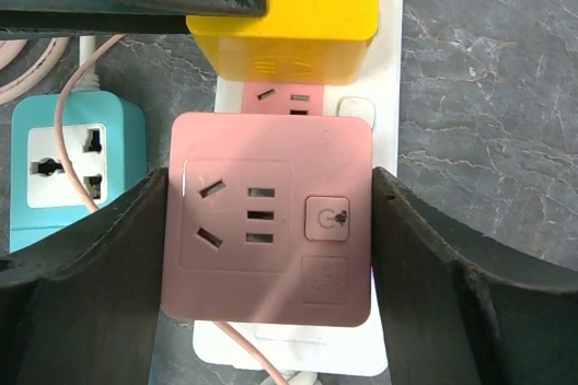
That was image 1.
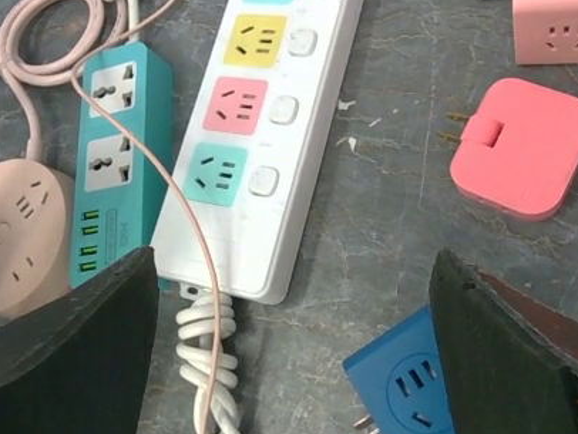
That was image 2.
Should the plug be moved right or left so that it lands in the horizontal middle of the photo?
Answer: left
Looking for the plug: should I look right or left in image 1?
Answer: left
